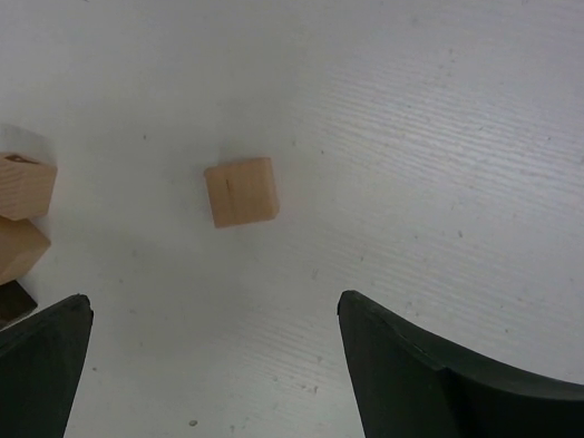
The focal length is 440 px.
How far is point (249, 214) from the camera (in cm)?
21.1
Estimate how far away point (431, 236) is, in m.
0.23
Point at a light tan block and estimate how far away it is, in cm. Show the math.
Position in the image: (12, 186)
Edge pixels: (5, 216), (19, 154)
Size in the image = sqrt((19 - 5)^2 + (216 - 154)^2) = 64 px
True size ≈ 3.6 cm
Distance from the camera = focal length * true size / size in the image = 440 * 3.6 / 64 = 24.8 cm
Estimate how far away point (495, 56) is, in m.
0.20
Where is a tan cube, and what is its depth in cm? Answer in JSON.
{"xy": [2, 247], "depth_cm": 23.9}
